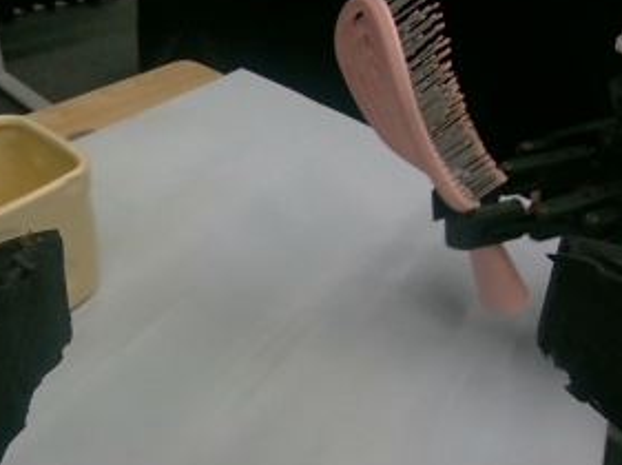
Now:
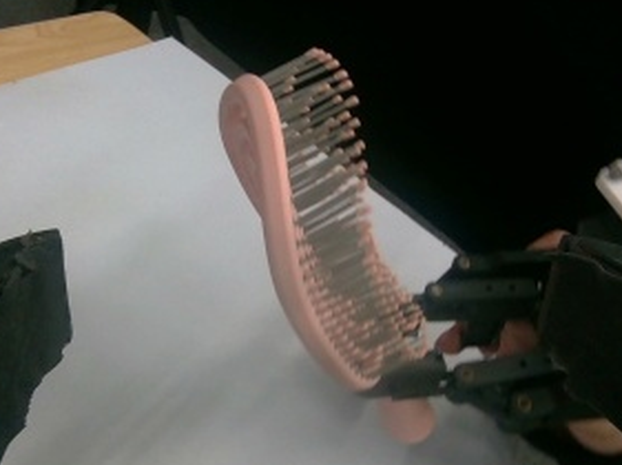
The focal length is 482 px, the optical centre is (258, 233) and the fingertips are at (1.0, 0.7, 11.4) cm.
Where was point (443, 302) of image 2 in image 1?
[515, 172]
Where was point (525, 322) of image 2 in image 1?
[590, 180]
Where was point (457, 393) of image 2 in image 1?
[538, 226]
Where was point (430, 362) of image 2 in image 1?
[511, 206]
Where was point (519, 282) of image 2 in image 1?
[575, 149]
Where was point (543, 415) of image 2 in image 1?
[609, 222]
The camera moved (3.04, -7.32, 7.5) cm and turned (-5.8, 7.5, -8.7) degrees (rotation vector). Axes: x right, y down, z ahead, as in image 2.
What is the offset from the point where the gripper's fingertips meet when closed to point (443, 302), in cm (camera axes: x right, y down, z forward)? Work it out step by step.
Same point in image 1: (515, 172)
Lens distortion: small
Corrected for the turn = (515, 172) rotated by (5.8, -7.5, 8.7) degrees = (451, 160)
Shift in y = 160 - 302 = -142 px
Pixels from centre = 160 - 233 = -73 px
Depth = (focal length * move down - pixels from centre * move ahead) / shift = (482 * (-7.32) - (-73) * 7.5) / (-142) = (-3528.24 - (-547.5)) / (-142) = -2980.74 / (-142) = 21.0 cm
Right of the camera = (x - centre x) * depth / focal length = (443 - 258) * 21.0 / 482 = 8.1 cm
Down from the camera = (y - centre y) * depth / focal length = (302 - 233) * 21.0 / 482 = 3.0 cm
From the fingertips = (right, down, depth) - fingertips = (8.1, 3.0, 21.0) - (1.0, 0.7, 11.4) = (7.1, 2.3, 9.6) cm
Between the fingers? no
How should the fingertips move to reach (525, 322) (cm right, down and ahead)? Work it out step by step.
Same point in image 1: (590, 180)
Lens distortion: small
Corrected for the turn = (590, 180) rotated by (5.8, -7.5, 8.7) degrees = (515, 179)
Shift in y = 179 - 322 = -143 px
Pixels from centre = 179 - 233 = -54 px
Depth = (focal length * move down - pixels from centre * move ahead) / shift = (482 * (-7.32) - (-54) * 7.5) / (-143) = (-3528.24 - (-405)) / (-143) = -3123.24 / (-143) = 21.8 cm
Right of the camera = (x - centre x) * depth / focal length = (525 - 258) * 21.8 / 482 = 12.1 cm
Down from the camera = (y - centre y) * depth / focal length = (322 - 233) * 21.8 / 482 = 4.0 cm
From the fingertips = (right, down, depth) - fingertips = (12.1, 4.0, 21.8) - (1.0, 0.7, 11.4) = (11.1, 3.3, 10.4) cm
Between the fingers? no
